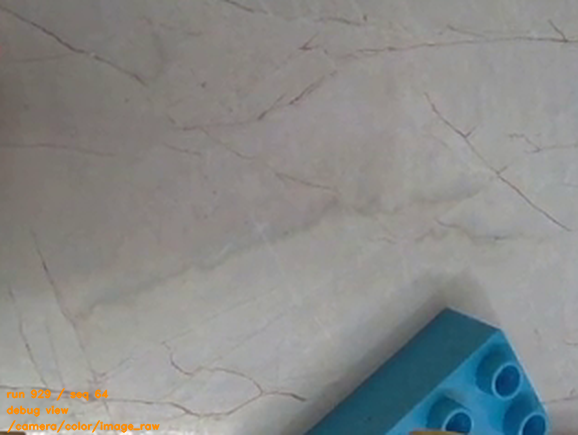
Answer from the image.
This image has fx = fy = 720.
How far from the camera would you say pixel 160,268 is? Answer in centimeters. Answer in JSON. {"result_cm": 15.3}
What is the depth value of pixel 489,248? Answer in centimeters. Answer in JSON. {"result_cm": 19.4}
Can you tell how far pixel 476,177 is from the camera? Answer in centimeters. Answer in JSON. {"result_cm": 18.8}
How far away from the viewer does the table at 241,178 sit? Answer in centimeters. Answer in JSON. {"result_cm": 15.8}
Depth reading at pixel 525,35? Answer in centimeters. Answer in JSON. {"result_cm": 18.9}
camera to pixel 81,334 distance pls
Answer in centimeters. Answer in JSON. {"result_cm": 14.7}
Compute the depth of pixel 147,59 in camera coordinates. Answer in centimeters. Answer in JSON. {"result_cm": 14.5}
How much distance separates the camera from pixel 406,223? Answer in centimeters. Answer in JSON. {"result_cm": 18.0}
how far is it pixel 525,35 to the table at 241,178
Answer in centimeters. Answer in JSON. {"result_cm": 8.5}
